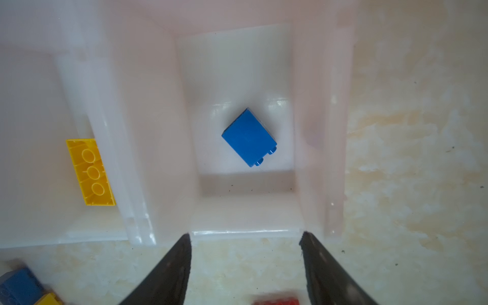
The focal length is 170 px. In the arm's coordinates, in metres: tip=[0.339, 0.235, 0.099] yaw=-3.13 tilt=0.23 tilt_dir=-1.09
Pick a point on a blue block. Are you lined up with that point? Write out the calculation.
Blue block: pixel (246, 136)
Going straight down, the gripper lands at: (252, 176)
Offset right in the picture ≈ -0.005 m
Offset up in the picture ≈ 0.043 m
Picture right, in the arm's axes = (cos(yaw), sin(yaw)) = (cos(-3.13), sin(-3.13)) = (-1.000, -0.012)
Picture up, in the arm's axes = (-sin(yaw), cos(yaw)) = (0.012, -1.000)
Move = offset right × picture right + offset up × picture up = -0.005 × (-1.000, -0.012) + 0.043 × (0.012, -1.000) = (0.006, -0.043) m
Goal = tip + move = (0.339, 0.235) + (0.006, -0.043) = (0.345, 0.192) m
Length of the move = √(0.006² + (-0.043)²) = 0.043 m
Lined up (within 0.02 m)? 0.043 ≥ 0.02, so no
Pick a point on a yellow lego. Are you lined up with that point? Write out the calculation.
Yellow lego: pixel (82, 147)
Going straight down, the gripper lands at: (252, 176)
Offset right in the picture ≈ -0.157 m
Offset up in the picture ≈ 0.031 m
Picture right, in the arm's axes = (cos(yaw), sin(yaw)) = (cos(-3.13), sin(-3.13)) = (-1.000, -0.012)
Picture up, in the arm's axes = (-sin(yaw), cos(yaw)) = (0.012, -1.000)
Move = offset right × picture right + offset up × picture up = -0.157 × (-1.000, -0.012) + 0.031 × (0.012, -1.000) = (0.157, -0.029) m
Goal = tip + move = (0.339, 0.235) + (0.157, -0.029) = (0.496, 0.206) m
Length of the move = √(0.157² + (-0.029)²) = 0.160 m
Lined up (within 0.02 m)? 0.160 ≥ 0.02, so no
